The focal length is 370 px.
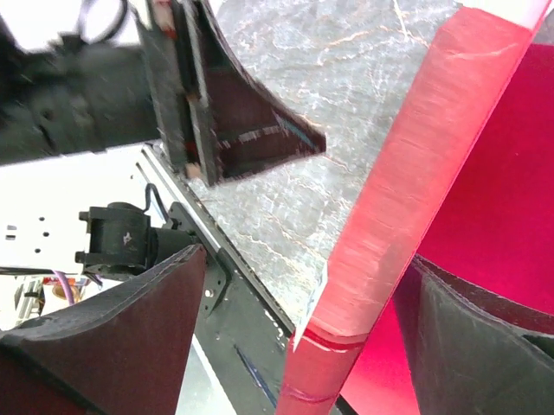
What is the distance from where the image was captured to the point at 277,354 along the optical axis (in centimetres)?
38.7

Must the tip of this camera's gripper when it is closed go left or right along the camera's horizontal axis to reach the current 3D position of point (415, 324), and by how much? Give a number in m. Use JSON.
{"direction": "right", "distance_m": 0.035}

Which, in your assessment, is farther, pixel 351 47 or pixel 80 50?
pixel 351 47

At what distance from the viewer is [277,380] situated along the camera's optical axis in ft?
1.244

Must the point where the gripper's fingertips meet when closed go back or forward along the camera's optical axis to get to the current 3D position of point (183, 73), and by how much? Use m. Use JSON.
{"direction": "forward", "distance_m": 0.048}

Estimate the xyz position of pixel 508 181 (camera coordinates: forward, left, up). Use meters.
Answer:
(0.252, -0.163, 0.019)

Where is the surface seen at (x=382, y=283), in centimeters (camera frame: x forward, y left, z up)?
(10.8, -3.1, -2.2)

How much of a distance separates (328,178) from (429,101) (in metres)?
0.283

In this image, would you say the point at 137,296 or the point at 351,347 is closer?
the point at 137,296

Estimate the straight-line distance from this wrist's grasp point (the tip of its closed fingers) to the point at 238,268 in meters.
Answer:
0.326

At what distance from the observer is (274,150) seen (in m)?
0.239

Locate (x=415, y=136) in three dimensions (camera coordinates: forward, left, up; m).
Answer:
(0.099, -0.038, 0.019)

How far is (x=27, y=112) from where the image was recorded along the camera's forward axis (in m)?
0.187

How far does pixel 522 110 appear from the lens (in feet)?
0.829

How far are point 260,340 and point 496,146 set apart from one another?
0.974ft

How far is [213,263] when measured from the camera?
493 millimetres

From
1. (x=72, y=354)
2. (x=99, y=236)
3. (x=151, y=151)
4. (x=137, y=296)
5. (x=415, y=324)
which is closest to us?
(x=72, y=354)

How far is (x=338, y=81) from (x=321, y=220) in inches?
5.81

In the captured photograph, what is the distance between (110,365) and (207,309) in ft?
1.380

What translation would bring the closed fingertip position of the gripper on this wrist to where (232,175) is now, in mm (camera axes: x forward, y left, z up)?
(81, 34, 37)

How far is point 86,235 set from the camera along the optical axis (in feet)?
1.394

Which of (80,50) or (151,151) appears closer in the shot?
(80,50)

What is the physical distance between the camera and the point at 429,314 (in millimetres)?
100

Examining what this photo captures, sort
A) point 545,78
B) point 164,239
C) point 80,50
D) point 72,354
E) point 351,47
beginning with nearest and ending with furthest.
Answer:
1. point 72,354
2. point 80,50
3. point 545,78
4. point 351,47
5. point 164,239

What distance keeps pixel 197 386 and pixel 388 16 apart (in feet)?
1.573

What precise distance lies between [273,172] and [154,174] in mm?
328

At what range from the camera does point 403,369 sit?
11.20 inches
